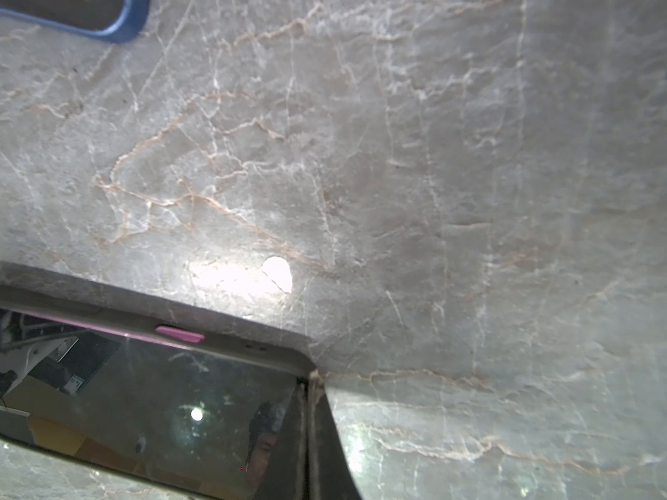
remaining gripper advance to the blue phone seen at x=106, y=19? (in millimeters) 30 mm
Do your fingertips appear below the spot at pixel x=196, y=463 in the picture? no
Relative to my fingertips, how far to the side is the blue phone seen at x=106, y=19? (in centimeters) 5 cm to the left
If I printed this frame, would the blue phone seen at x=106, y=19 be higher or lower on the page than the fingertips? higher
